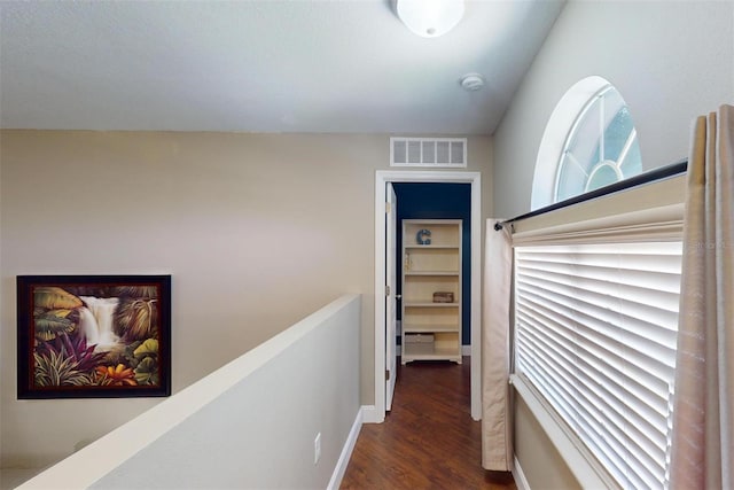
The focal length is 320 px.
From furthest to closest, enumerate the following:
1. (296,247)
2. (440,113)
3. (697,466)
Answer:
(296,247), (440,113), (697,466)

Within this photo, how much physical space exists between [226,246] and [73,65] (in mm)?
1417

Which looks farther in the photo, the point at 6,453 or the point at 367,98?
the point at 6,453

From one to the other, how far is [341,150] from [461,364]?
2849 mm

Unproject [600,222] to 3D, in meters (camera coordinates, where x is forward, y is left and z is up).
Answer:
(0.93, -0.67, 0.07)

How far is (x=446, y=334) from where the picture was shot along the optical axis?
4035 millimetres

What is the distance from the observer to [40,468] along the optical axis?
246 centimetres

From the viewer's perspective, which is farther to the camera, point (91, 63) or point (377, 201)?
point (377, 201)

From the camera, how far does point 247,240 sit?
2.68 m

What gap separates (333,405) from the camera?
71.6 inches

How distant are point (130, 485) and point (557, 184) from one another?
6.45 ft

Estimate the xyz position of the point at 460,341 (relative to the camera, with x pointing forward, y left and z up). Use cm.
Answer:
(394, -114, -117)

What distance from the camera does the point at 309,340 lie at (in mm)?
1388

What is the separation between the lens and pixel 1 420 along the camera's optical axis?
2.54 meters

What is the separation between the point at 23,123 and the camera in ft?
8.27

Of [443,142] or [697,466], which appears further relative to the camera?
[443,142]

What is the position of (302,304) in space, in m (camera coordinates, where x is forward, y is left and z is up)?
(2.66, 0.53, -0.49)

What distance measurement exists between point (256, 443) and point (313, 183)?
206cm

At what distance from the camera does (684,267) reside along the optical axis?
50 cm

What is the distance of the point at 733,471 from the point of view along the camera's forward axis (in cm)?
41

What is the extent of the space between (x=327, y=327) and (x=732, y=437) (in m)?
1.43

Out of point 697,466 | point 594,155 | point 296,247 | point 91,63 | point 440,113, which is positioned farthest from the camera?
point 296,247

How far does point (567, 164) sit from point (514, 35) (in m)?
0.66
